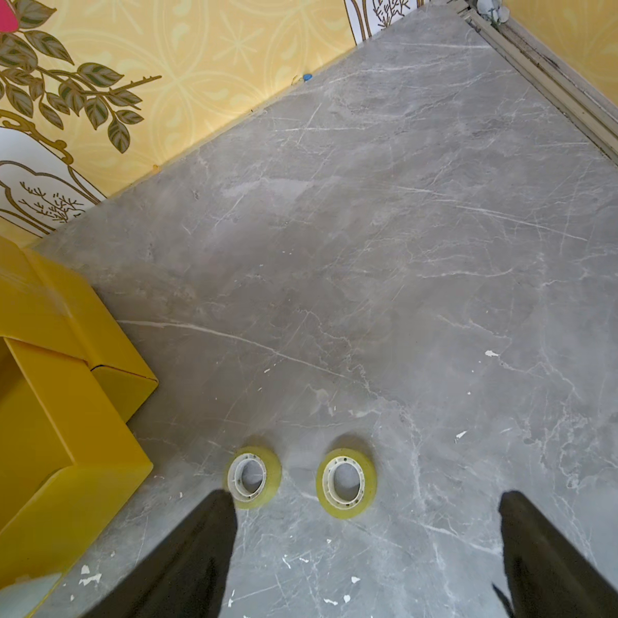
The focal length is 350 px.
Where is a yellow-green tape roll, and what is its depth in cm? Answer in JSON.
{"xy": [343, 507], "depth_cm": 26.8}
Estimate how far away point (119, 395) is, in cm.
32.9
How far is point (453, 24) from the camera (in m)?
0.445
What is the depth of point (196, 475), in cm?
32.2
